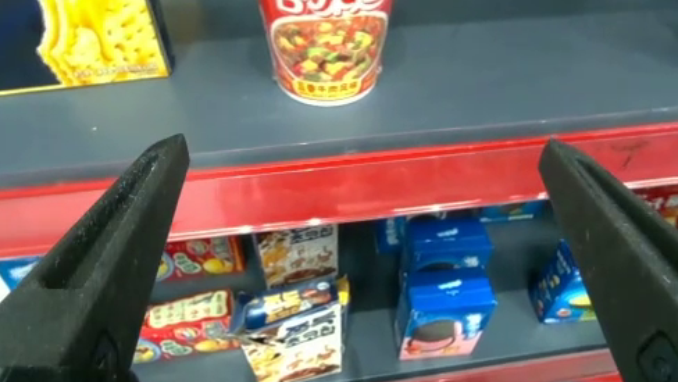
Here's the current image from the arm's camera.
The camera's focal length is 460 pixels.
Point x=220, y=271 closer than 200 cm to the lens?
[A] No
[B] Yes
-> B
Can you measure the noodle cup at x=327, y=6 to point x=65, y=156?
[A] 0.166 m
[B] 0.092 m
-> A
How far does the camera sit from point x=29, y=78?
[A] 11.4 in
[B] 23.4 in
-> A
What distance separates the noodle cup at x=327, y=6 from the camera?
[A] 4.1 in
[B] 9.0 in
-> B
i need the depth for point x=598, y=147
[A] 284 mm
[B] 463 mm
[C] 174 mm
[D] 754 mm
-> A
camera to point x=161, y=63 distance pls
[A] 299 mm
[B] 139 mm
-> A
